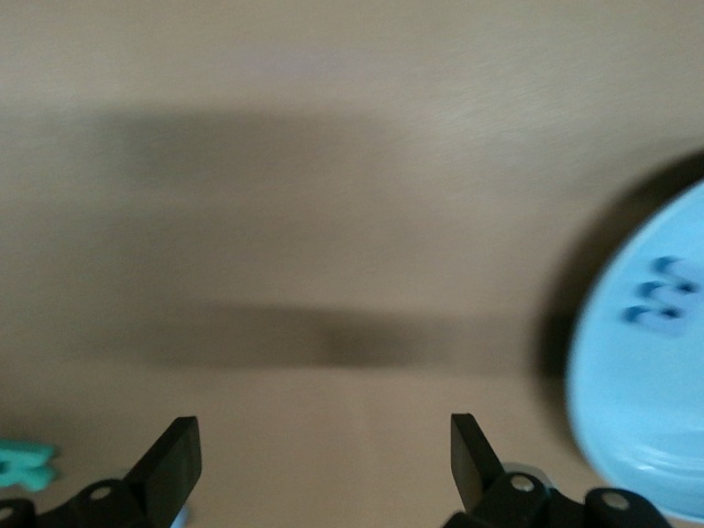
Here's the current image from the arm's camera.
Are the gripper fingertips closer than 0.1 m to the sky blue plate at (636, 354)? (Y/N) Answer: N
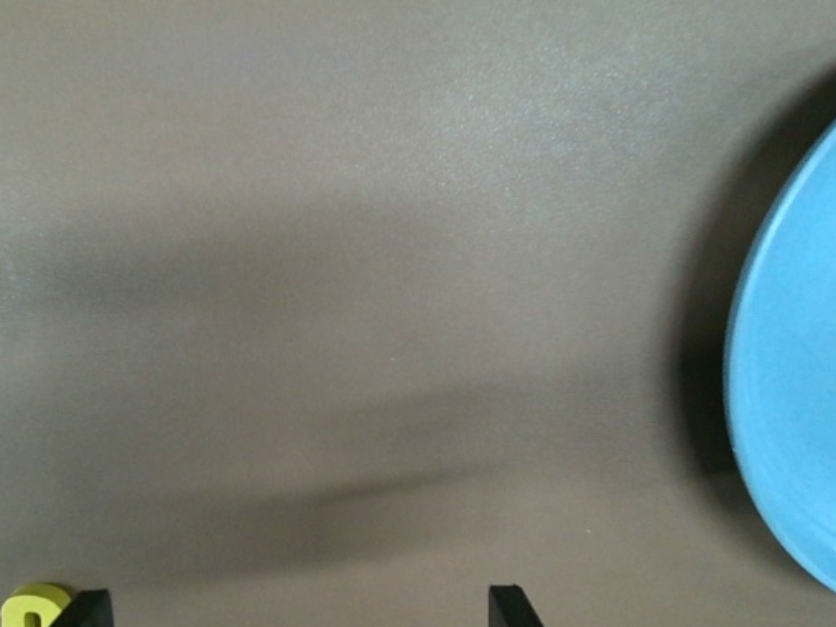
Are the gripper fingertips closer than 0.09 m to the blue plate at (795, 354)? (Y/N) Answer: N
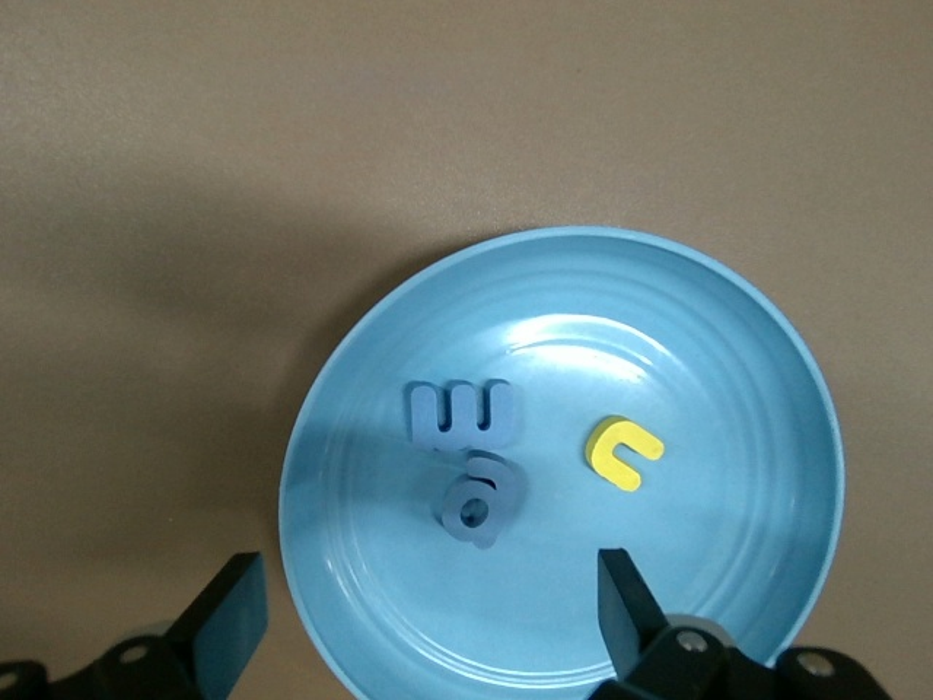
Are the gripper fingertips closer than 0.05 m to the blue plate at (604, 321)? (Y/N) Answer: N
